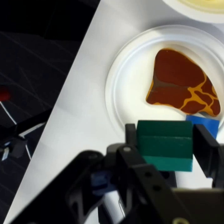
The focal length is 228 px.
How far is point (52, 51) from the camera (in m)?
1.05
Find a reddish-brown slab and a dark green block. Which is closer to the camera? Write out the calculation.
Reddish-brown slab: at (179, 80), depth ≈ 24.5 cm
Dark green block: at (165, 148), depth ≈ 16.6 cm
Comparison: 16.6 < 24.5
Answer: dark green block
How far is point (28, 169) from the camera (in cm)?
33.5
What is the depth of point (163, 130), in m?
0.17
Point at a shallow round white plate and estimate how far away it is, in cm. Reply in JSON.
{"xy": [130, 90], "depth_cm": 26.9}
